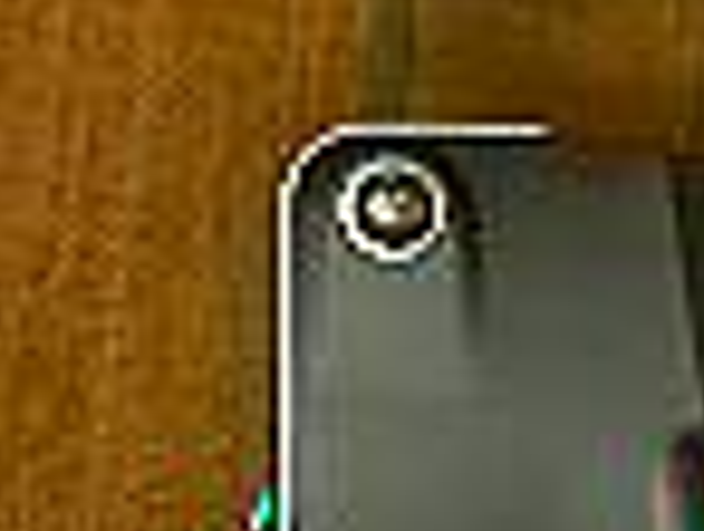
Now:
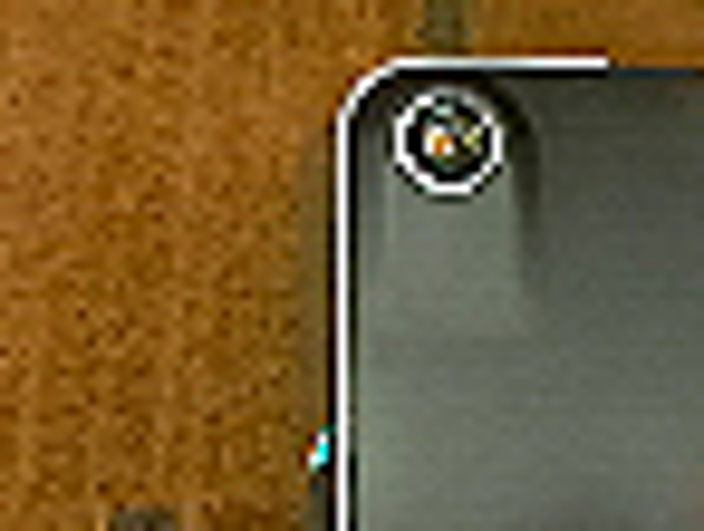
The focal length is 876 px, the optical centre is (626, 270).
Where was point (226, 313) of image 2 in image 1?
[142, 526]
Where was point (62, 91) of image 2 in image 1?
out of view
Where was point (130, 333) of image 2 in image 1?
out of view
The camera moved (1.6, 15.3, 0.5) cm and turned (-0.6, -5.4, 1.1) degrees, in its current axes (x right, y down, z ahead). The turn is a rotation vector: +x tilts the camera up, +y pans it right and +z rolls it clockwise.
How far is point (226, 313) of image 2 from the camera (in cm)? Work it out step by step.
Same point in image 1: (142, 526)
Lens distortion: small
With the camera's turn undone = (142, 526) rotated by (0.6, 5.4, -1.1) degrees = (251, 513)
Disparity in y = 513 - 313 = 200 px
Pixels from centre = 513 - 270 = 243 px
Depth = (focal length · move down - pixels from centre · move ahead) / disparity = (876 · 15.3 - 243 · 0.5) / 200 = (13402.8 - 121.5) / 200 = 13281.3 / 200 = 66.4 cm
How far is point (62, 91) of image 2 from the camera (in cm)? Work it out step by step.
Same point in image 1: out of view, so can't triangulate
Depth by eye ≈ 66.0 cm
